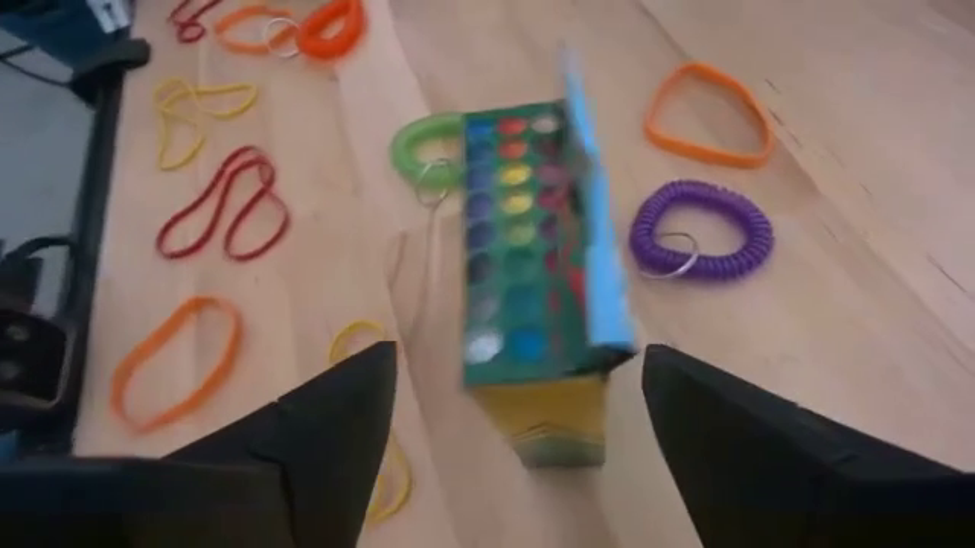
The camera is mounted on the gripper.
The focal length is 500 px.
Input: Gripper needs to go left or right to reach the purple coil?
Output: Right
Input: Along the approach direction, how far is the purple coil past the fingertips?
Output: 11.2 cm
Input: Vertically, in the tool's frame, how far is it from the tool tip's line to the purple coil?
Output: 1.6 cm up
